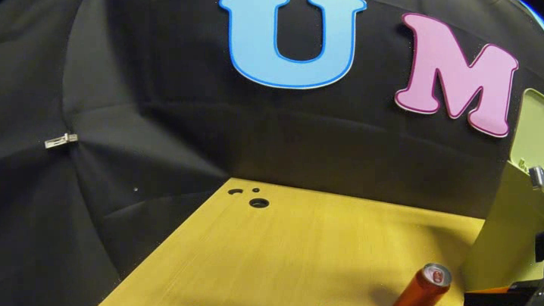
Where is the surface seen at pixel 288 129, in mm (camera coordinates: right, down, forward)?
(42, -69, 629)

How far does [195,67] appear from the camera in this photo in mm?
585

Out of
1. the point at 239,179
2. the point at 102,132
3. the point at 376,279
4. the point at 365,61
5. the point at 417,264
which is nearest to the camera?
the point at 376,279

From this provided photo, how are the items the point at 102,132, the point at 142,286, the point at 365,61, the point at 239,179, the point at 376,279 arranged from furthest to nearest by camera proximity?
1. the point at 239,179
2. the point at 102,132
3. the point at 365,61
4. the point at 376,279
5. the point at 142,286

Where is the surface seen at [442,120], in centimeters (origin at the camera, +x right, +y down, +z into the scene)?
(42.8, -12.4, 50.7)

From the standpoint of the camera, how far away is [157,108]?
0.654 metres

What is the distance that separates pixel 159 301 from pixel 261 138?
50.6 centimetres

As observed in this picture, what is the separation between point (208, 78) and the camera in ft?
1.953

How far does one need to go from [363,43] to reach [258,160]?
46.2 centimetres

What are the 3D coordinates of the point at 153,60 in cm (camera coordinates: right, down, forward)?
(-31.9, -31.7, 58.9)

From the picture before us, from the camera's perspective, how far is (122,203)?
640mm

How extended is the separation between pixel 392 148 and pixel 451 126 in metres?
0.186

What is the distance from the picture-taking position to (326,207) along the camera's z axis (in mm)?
650

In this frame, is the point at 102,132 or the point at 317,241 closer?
the point at 317,241

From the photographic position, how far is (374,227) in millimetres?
557

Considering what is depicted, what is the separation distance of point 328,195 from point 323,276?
37.3 centimetres

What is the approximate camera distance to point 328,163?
0.655 meters

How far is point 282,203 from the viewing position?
0.663 meters

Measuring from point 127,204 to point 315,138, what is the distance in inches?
23.83

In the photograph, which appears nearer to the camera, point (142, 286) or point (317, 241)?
point (142, 286)

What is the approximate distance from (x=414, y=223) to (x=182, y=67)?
0.796 meters

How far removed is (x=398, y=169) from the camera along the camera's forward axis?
606 millimetres

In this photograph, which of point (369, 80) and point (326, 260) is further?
point (369, 80)
